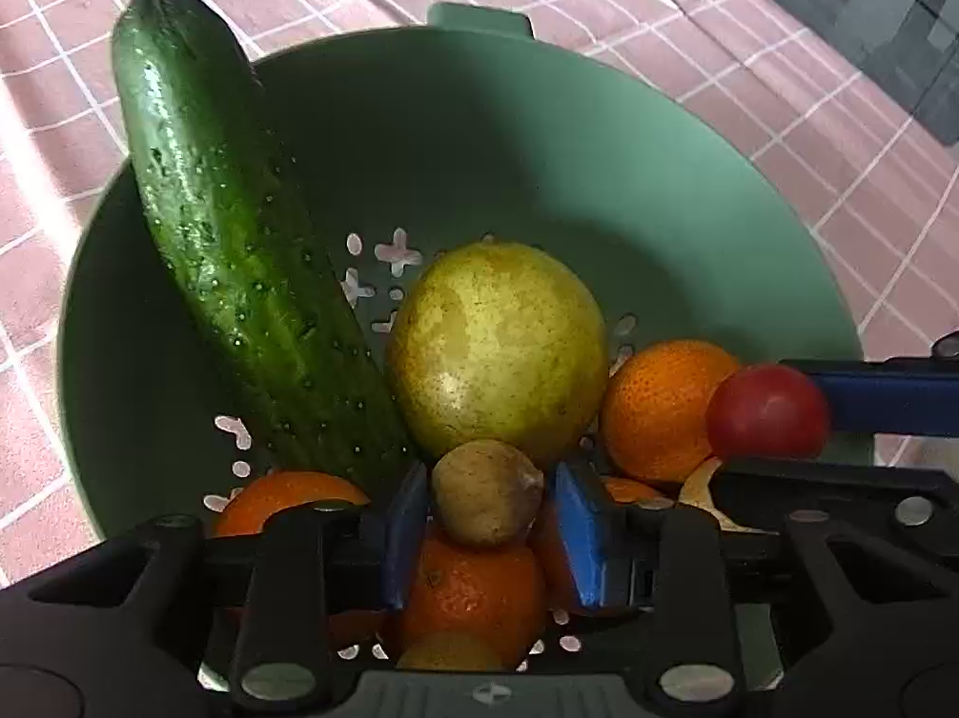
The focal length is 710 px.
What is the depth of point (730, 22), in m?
0.396
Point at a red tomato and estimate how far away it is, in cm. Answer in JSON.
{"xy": [767, 411], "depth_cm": 14.2}
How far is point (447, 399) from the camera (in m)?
0.174
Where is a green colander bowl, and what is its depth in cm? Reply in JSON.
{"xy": [535, 146], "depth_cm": 22.9}
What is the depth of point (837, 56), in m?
0.416
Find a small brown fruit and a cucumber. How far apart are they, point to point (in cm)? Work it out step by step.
Small brown fruit: pixel (486, 499), depth ≈ 15.2 cm
Cucumber: pixel (228, 233), depth ≈ 14.1 cm
Offset across the image ≈ 7.9 cm
Depth offset = 15.2 - 14.1 = 1.1 cm
Distance = √(offset across the image² + depth offset²) = √(7.9² + 1.1²) = 8.0 cm
